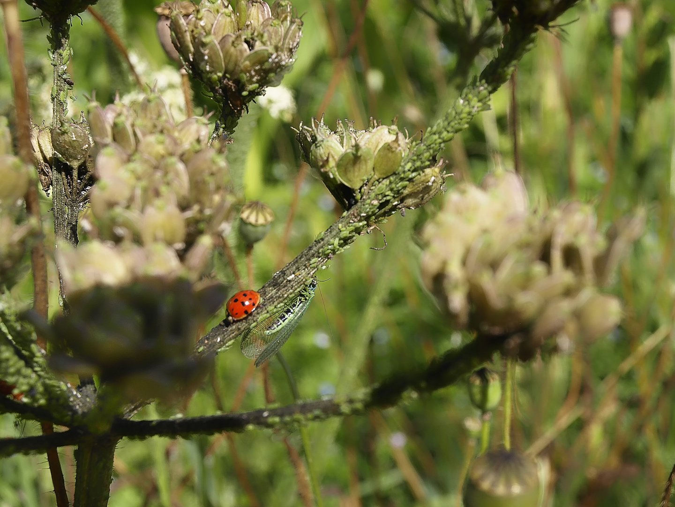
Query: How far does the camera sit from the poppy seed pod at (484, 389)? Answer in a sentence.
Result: The poppy seed pod at (484, 389) has a depth from the camera of 25.3cm.
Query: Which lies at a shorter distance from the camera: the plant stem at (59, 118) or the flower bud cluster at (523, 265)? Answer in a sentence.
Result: Between the plant stem at (59, 118) and the flower bud cluster at (523, 265), the one that comes first in depth is the flower bud cluster.
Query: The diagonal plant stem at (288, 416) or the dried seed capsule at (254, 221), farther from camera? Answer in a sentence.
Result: As for the diagonal plant stem at (288, 416) and the dried seed capsule at (254, 221), the farther away is the dried seed capsule.
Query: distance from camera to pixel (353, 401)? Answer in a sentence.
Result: Pixel (353, 401) sits 17.7cm from the camera.
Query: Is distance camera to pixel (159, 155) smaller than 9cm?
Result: no
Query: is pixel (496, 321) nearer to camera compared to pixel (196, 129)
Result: yes
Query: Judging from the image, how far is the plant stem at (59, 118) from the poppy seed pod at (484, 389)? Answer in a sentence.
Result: In the real scene, the plant stem at (59, 118) and the poppy seed pod at (484, 389) are separated by 13.5cm, point to point.
